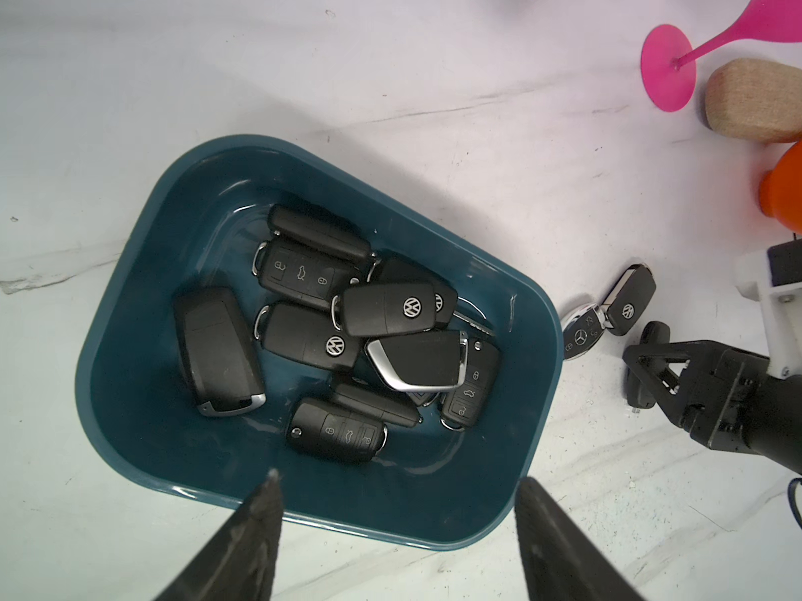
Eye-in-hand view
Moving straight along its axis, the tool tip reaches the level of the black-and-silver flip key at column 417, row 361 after 12 centimetres.
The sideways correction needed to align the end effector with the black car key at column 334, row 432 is 4 centimetres left.
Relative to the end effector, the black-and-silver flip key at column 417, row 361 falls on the right.
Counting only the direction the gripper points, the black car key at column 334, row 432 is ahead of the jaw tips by 10 centimetres.
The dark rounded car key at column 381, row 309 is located 13 centimetres from the end effector's fingertips.
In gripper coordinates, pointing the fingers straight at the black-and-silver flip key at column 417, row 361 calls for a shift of 2 centimetres right and 5 centimetres down.
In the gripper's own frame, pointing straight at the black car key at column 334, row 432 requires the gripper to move down.
